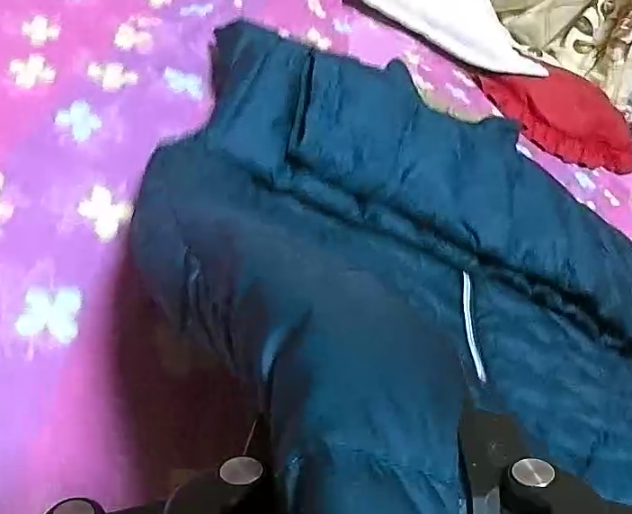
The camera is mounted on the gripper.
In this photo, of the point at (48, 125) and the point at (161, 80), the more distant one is the point at (161, 80).
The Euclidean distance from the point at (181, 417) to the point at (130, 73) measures 12.2 inches.
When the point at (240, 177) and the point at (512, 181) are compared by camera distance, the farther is the point at (512, 181).
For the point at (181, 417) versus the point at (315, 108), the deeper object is the point at (315, 108).
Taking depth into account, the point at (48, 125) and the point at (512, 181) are 15.9 inches apart.
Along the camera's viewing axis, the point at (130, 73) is 17.9 inches out.
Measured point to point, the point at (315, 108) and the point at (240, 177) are 3.4 inches apart.
